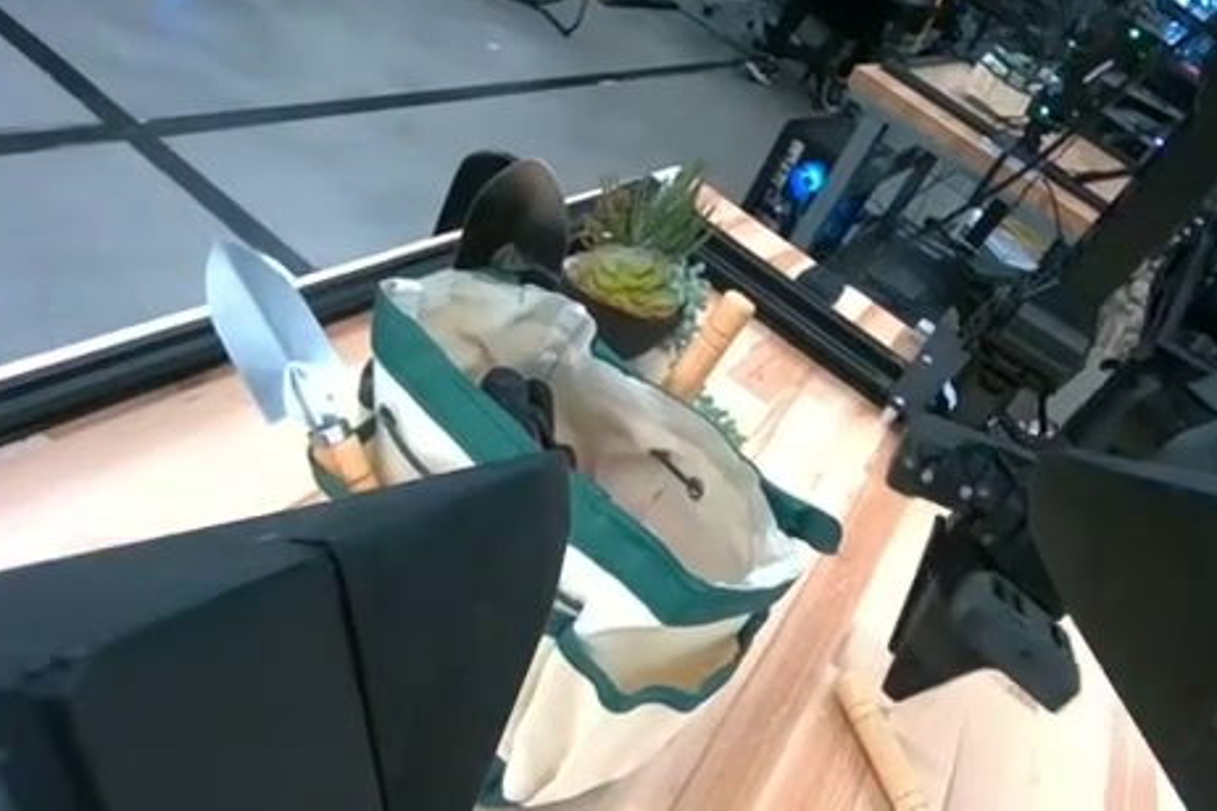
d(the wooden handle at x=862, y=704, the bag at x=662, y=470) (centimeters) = 19.6
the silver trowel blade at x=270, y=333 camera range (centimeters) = 32.1
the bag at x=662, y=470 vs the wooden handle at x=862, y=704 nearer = bag
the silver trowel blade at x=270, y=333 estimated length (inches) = 3.0
